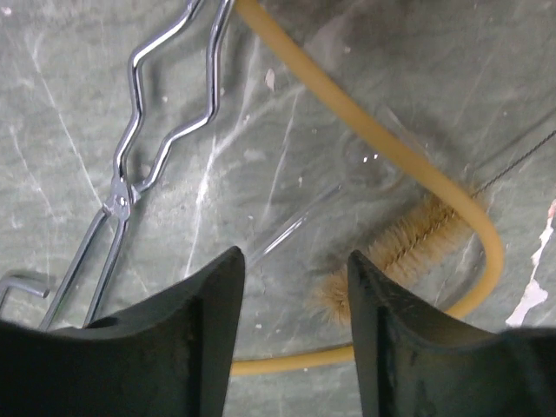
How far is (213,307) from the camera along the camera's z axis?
10.3cm

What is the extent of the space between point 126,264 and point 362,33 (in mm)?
151

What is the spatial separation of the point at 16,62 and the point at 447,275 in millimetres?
213

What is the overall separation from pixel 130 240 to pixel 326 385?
0.145 m

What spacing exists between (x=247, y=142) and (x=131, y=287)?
0.322 feet

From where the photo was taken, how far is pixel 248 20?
0.139 metres

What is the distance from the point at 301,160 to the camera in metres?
0.165

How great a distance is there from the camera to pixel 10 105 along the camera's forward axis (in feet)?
0.516

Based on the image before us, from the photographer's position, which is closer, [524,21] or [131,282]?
[524,21]

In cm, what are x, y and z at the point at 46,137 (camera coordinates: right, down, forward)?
(-9.5, -2.9, 16.3)

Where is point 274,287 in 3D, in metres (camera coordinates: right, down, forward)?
(-0.001, 0.041, 0.196)

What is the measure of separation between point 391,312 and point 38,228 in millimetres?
170

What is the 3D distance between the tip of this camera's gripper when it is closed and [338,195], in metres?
0.039

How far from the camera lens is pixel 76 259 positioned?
188 millimetres

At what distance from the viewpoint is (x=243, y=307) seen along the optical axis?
202 millimetres

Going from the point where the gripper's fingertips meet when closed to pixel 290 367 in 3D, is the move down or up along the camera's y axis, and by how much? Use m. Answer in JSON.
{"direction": "down", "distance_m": 0.075}

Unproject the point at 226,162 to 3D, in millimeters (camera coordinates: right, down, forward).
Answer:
(-22, -20, 166)

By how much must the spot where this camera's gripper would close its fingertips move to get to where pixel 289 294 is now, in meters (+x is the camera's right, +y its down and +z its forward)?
(-0.001, 0.027, 0.049)

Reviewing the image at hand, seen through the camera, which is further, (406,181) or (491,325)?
(491,325)

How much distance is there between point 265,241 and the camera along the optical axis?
0.601 ft

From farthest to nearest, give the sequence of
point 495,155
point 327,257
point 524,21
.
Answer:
point 327,257 > point 495,155 > point 524,21

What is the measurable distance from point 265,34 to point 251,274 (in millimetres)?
111

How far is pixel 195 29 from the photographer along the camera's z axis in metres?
0.143

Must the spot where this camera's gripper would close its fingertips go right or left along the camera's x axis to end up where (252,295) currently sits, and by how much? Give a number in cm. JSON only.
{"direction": "left", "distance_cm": 2.0}

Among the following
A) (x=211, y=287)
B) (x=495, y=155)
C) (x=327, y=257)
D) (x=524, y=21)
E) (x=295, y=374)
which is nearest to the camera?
(x=211, y=287)

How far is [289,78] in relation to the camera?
0.149 metres
